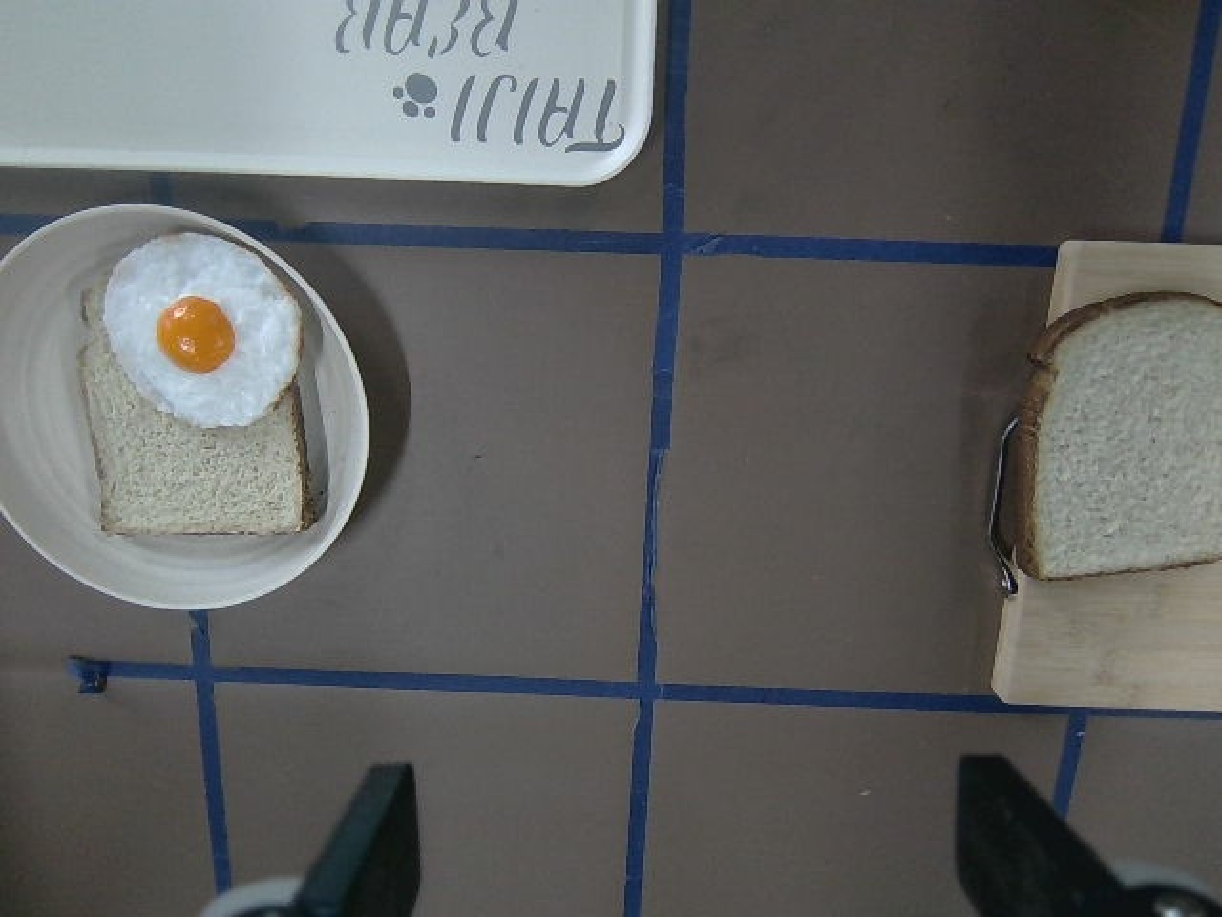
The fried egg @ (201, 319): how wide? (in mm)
I'd say 94 millimetres.
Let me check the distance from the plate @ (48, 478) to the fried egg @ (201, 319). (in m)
Approximately 0.129 metres.
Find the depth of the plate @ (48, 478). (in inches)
Estimated at 17.7 inches.
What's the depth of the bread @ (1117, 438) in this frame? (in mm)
That's 419 millimetres.
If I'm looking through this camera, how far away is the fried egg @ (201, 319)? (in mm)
It's 408 millimetres away.
